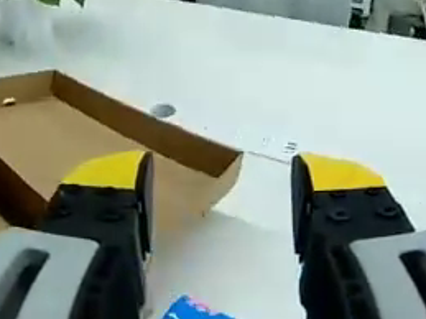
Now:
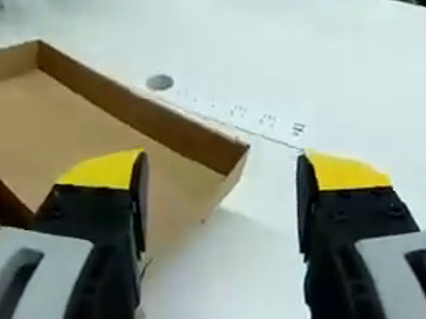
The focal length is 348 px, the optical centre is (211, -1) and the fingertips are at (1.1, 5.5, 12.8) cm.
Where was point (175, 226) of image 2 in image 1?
[179, 219]
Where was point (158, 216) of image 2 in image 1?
[162, 219]
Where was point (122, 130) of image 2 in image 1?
[130, 144]
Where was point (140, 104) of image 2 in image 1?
[144, 120]
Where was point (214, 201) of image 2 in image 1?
[213, 195]
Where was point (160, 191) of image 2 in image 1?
[164, 199]
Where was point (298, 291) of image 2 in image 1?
[293, 289]
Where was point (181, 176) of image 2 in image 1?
[184, 181]
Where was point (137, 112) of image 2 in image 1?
[141, 127]
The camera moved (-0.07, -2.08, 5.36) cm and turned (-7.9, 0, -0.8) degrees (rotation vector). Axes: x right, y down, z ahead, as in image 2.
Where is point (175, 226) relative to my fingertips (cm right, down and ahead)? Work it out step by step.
Match in image 1: (179, 219)
Lens distortion: large, but it mostly cancels out here
With the camera's turn undone = (179, 219) rotated by (7.9, 0, 0.8) degrees = (179, 156)
Shift in y = 156 - 226 = -70 px
Pixels from centre = 156 - (-1) = 157 px
Depth = (focal length × move down - pixels from centre × move ahead) / shift = (348 × (-2.08) - 157 × 5.36) / (-70) = (-723.84 - 841.52) / (-70) = -1565.36 / (-70) = 22.4 cm
Right of the camera ≈ -2.8 cm
Down from the camera ≈ 17.4 cm
From the fingertips = (right, down, depth) - fingertips = (-2.8, 17.4, 22.4) - (1.1, 5.5, 12.8) = (-3.9, 11.9, 9.6) cm
Between the fingers? no
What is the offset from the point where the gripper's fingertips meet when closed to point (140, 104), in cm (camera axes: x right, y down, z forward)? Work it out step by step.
Match in image 1: (144, 120)
Lens distortion: too large to triangulate
Estimated depth ≈ 33.2 cm
Right of the camera ≈ -7.1 cm
Down from the camera ≈ 10.5 cm
From the fingertips = (right, down, depth) - fingertips = (-7.1, 10.5, 33.2) - (1.1, 5.5, 12.8) = (-8.2, 5.0, 20.4) cm
Between the fingers? no
